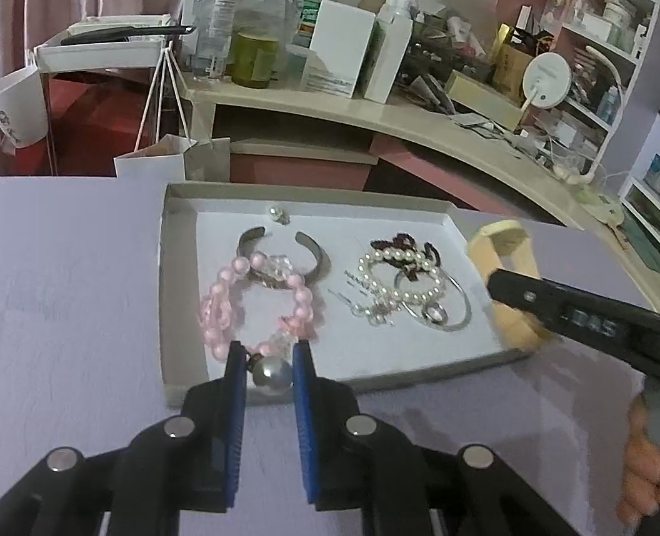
Input: I'd like the distance from the camera to point (123, 326).
A: 0.66 m
B: 1.16 m
C: 0.38 m
D: 0.22 m
Output: D
Input: What's the z-distance of point (295, 37) from the camera?
A: 0.36 m
B: 0.64 m
Output: B
Input: At what distance from the camera does point (561, 101) appear?
A: 0.86 m
B: 0.56 m
C: 0.24 m
D: 0.36 m
Output: A
Input: Report the point-to-point distance between point (424, 405) and point (295, 37).
A: 0.32 m
B: 0.68 m
Output: B
Input: Estimate depth: point (132, 39).
A: 0.98 m
B: 1.98 m
C: 0.49 m
D: 3.98 m
Output: C
Input: Depth-wise, which is further back, point (110, 471) or point (424, 405)?
A: point (424, 405)
B: point (110, 471)
Output: A
Input: Looking at this photo, what's the depth of point (379, 21)?
A: 2.08 m
B: 3.67 m
C: 0.67 m
D: 1.18 m
Output: C
Input: I need the actual distance from point (132, 39) to point (379, 21), not the on-screen one.
A: 0.49 m
B: 0.91 m
Output: A
